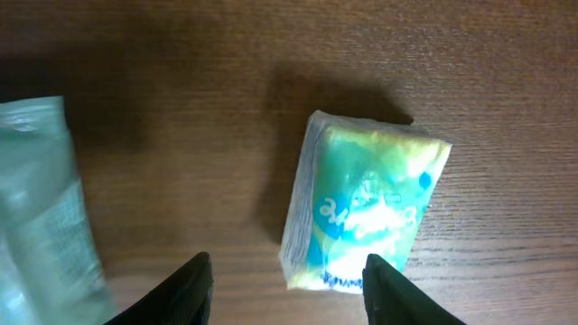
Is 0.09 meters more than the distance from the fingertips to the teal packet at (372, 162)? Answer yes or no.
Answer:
yes
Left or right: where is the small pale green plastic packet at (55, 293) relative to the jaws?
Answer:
left
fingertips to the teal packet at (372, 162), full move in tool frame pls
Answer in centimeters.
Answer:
3.1 right, 2.8 up, 2.3 forward
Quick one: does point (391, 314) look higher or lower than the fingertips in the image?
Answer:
lower
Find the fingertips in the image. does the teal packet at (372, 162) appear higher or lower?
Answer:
higher
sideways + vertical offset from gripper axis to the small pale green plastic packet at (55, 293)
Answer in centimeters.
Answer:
8.8 left, 2.1 down
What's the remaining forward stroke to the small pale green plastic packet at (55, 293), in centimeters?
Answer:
0.7
